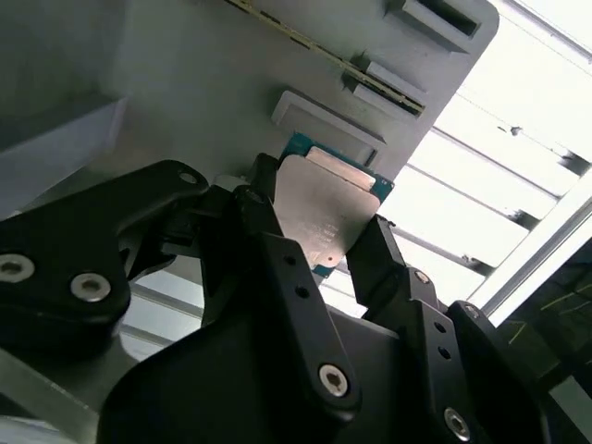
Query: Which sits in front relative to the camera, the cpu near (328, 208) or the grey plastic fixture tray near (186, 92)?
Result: The cpu
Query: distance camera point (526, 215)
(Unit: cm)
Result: 22.1 centimetres
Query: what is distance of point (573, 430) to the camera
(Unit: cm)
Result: 138.0 centimetres
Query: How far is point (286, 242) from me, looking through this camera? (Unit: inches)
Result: 3.7 inches
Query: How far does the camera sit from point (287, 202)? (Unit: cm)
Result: 13.9 centimetres
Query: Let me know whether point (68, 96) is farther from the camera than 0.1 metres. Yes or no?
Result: Yes
